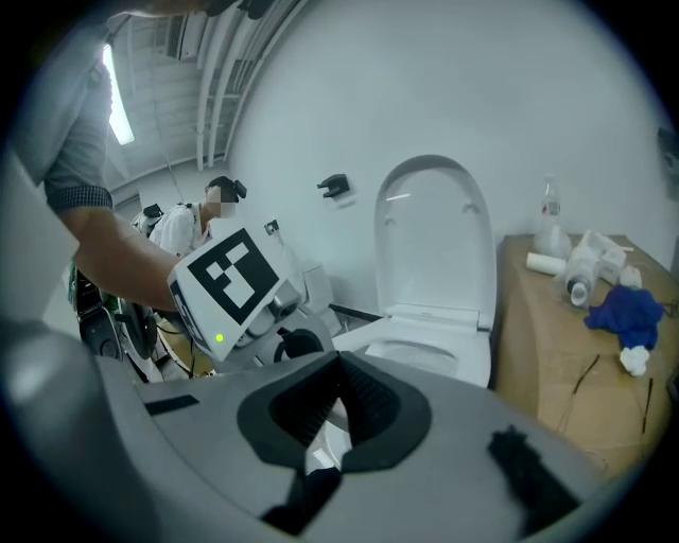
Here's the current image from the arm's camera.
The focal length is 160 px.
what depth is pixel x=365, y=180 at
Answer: 80.0 cm
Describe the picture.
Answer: A fisheye view past a black gripper shows a white toilet with its lid up, a brown surface holding bottles and a blue cloth to the right, and a person in the background to the left.
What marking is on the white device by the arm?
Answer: It has a black and white square marker pattern, like a fiducial tag.
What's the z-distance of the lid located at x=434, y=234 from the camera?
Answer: 45.4 cm
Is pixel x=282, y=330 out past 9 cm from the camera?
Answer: yes
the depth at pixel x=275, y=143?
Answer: 109.9 cm
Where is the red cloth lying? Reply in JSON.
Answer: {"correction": "the cloth is blue, not red", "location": "on the brown surface to the right of the toilet"}
